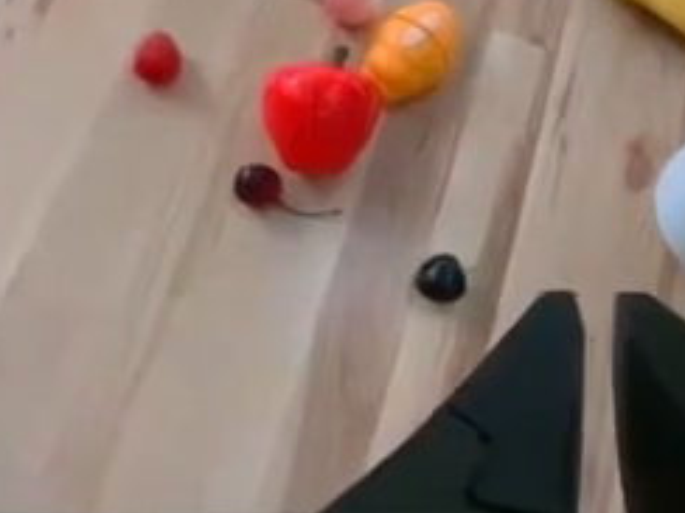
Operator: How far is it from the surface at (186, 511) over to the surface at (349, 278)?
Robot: 12.9cm
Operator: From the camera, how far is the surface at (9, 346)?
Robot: 43.3cm
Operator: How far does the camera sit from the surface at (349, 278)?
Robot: 46.9cm
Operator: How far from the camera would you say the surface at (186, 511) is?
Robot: 42.3cm
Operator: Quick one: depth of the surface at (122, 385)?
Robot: 43.5cm
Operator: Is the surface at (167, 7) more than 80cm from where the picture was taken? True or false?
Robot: False
